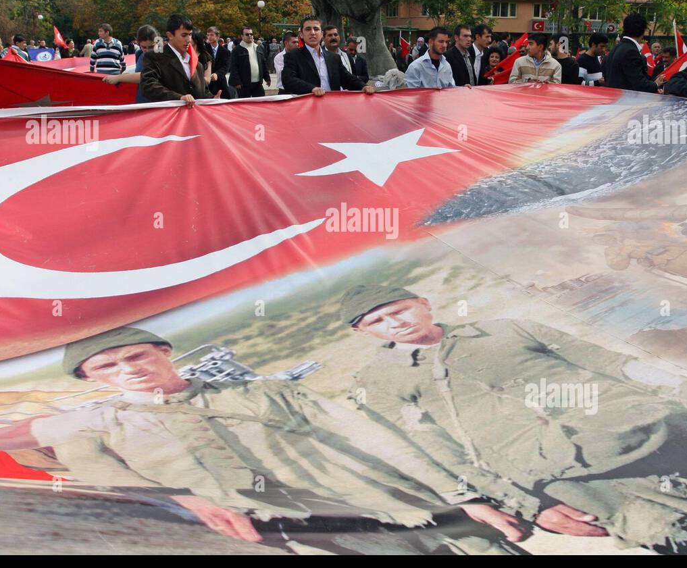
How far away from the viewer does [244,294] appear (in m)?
4.44

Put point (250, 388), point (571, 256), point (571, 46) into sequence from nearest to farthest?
point (250, 388) < point (571, 256) < point (571, 46)

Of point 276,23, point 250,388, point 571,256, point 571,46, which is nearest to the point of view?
point 250,388

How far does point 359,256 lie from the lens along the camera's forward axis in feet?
15.4

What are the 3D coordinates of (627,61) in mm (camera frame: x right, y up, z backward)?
(2715, 2127, -7395)

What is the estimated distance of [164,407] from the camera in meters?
3.69

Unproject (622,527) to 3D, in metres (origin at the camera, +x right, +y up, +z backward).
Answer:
(1.05, -0.91, -2.97)

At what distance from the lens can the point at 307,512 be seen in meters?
3.00

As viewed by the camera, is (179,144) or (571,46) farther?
(571,46)

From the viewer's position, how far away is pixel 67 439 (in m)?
3.50

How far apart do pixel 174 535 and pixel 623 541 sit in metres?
1.63

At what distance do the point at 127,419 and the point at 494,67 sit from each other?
8.11 meters

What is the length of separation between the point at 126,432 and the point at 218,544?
2.97 ft

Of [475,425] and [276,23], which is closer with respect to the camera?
[475,425]

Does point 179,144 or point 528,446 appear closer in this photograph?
point 528,446

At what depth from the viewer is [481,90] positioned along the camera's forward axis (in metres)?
6.76

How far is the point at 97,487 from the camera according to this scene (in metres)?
3.12

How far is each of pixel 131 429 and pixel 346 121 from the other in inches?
126

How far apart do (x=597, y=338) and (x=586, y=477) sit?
1.03 metres

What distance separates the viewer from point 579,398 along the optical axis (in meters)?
3.66

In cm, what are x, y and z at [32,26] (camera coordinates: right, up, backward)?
(-2234, 1856, -5661)

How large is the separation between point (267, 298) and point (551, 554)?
7.04 ft

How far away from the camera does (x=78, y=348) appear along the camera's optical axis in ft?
13.7
